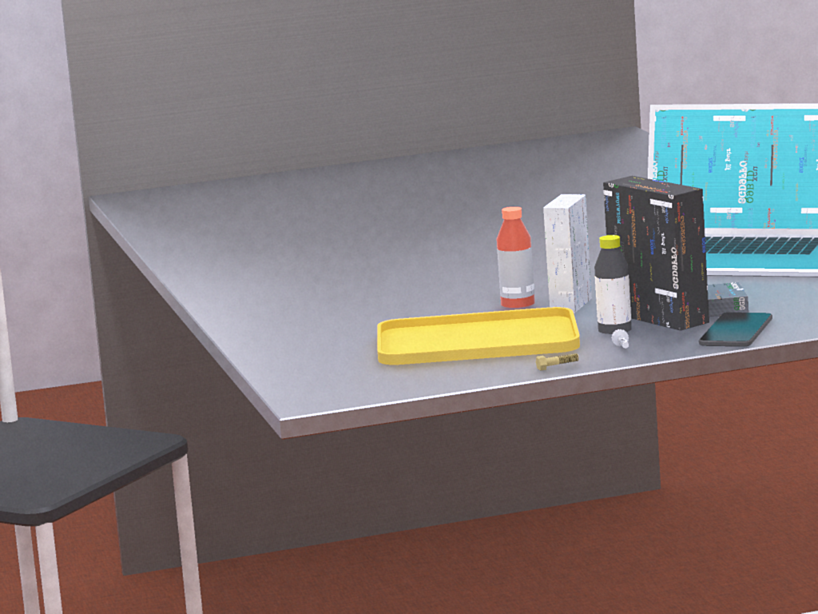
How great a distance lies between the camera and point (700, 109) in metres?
4.648

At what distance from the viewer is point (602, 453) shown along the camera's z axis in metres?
5.793

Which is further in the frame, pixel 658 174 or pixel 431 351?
pixel 658 174

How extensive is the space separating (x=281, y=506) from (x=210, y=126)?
800 millimetres

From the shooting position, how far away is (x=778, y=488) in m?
5.794

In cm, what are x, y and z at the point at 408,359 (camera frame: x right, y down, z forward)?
(-0.1, 7.6, 402.4)

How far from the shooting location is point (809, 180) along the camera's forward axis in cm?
457.5

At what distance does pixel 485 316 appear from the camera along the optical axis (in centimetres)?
421.5

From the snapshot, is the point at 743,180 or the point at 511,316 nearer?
the point at 511,316

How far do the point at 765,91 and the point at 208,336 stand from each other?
10.821 feet

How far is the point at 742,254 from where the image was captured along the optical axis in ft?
14.662

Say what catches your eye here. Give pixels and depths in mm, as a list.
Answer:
- box [661,249]: 4088 mm
- bolt [620,338]: 4015 mm

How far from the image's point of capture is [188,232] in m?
4.998

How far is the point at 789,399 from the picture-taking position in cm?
640.7

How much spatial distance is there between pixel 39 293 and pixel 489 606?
2.088 meters

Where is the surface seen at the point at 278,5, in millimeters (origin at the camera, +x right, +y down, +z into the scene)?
(-255, -589, 5395)

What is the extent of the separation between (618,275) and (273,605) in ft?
4.973

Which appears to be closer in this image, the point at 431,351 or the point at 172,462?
the point at 431,351
